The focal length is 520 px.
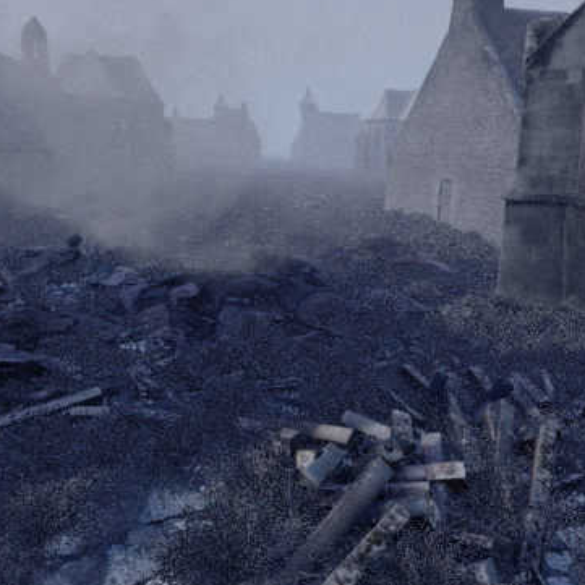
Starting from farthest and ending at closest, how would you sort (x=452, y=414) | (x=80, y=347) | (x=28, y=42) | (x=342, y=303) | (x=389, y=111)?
(x=389, y=111), (x=28, y=42), (x=342, y=303), (x=80, y=347), (x=452, y=414)

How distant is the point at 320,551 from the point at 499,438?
2272mm

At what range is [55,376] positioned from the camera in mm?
6509

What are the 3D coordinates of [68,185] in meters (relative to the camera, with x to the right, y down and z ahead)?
(-12.78, -6.21, 28.74)

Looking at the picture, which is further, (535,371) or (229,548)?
(535,371)

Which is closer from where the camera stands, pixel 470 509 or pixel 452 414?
pixel 470 509

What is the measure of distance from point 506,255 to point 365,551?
7823mm

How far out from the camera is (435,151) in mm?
22980

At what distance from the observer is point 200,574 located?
12.0ft

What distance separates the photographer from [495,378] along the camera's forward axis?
6965 mm

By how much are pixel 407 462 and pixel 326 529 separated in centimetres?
120

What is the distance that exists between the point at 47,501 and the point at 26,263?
8.75 meters

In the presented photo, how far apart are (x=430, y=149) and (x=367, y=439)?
20580mm

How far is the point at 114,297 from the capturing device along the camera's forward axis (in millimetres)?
10033

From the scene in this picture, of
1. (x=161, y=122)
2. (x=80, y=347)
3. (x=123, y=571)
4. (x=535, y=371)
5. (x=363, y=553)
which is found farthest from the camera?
(x=161, y=122)

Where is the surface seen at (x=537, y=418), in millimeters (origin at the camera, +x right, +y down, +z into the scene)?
(2444, 1224, 5446)

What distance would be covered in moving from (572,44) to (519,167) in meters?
2.31

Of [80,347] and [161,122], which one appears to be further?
[161,122]

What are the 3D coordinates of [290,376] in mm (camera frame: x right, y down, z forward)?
(-34, 1123, 7407)

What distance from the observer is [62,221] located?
20.7 metres

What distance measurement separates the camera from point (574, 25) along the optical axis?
882cm

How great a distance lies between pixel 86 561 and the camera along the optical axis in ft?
13.5

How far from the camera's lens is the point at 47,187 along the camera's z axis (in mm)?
25078
